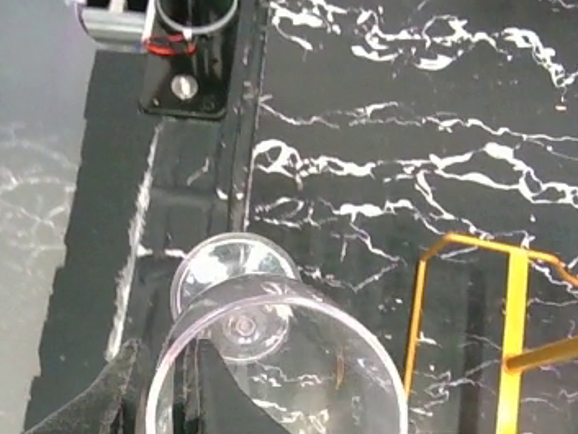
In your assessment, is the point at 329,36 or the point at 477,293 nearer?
the point at 477,293

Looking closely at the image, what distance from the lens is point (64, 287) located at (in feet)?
1.467

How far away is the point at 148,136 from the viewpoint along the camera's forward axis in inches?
19.64

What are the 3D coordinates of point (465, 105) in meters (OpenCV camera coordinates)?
(0.135, -0.085, 0.530)

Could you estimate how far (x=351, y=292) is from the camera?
46.3 cm

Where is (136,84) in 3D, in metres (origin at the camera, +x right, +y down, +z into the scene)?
(-0.122, -0.106, 0.516)

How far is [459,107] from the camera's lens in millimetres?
528

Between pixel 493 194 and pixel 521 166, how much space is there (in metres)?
0.033

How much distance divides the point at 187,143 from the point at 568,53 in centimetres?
31.1

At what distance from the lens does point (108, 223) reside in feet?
1.537

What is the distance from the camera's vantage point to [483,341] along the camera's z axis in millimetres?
457

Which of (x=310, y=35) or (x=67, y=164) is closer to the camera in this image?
(x=67, y=164)

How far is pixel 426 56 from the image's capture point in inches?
21.45

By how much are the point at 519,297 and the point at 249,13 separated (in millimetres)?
308

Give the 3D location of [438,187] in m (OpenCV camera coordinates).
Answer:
(0.109, -0.021, 0.500)

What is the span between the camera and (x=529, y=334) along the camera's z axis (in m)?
0.461

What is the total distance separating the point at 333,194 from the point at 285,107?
82 millimetres

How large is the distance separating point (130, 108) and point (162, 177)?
0.217 ft

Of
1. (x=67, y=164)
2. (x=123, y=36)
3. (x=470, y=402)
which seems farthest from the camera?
(x=123, y=36)

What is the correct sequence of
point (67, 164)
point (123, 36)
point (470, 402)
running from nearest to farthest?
point (470, 402) < point (67, 164) < point (123, 36)

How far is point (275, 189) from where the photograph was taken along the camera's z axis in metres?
0.490

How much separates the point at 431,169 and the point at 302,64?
132 millimetres

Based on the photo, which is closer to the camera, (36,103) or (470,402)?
(470,402)
